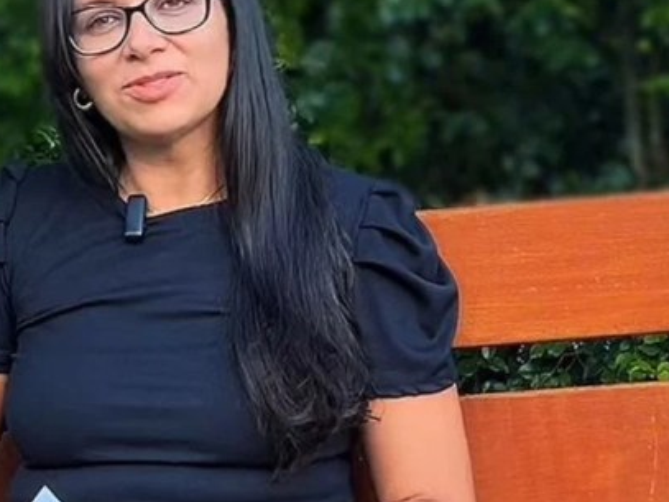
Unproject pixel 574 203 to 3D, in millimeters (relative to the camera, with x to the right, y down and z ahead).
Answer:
(336, -67, 3335)

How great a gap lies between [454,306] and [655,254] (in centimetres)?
39

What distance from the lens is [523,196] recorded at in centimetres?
711

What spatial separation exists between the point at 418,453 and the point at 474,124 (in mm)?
4060

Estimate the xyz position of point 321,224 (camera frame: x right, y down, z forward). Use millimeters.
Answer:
(-17, -33, 2990)

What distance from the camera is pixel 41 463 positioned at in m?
2.99

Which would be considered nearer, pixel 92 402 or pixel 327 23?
pixel 92 402

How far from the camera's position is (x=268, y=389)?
9.43ft

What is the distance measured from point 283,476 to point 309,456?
43 millimetres

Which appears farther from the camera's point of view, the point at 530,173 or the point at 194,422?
the point at 530,173

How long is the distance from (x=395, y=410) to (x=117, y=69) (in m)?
0.54

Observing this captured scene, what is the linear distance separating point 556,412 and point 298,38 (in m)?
3.54

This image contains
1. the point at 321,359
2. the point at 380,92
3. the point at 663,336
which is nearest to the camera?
the point at 321,359

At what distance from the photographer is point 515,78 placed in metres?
7.01

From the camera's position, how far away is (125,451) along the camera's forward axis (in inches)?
115

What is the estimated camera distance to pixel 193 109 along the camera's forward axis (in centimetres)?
295

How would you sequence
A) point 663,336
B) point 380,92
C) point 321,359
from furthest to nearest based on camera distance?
point 380,92, point 663,336, point 321,359

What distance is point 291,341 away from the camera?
289 cm

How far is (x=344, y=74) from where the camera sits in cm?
669

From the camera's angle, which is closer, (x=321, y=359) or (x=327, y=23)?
(x=321, y=359)

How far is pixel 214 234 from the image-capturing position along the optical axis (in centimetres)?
301

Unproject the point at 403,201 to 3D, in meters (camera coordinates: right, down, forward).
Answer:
(0.09, -0.06, 3.09)

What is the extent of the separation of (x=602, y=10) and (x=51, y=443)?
4.26 metres
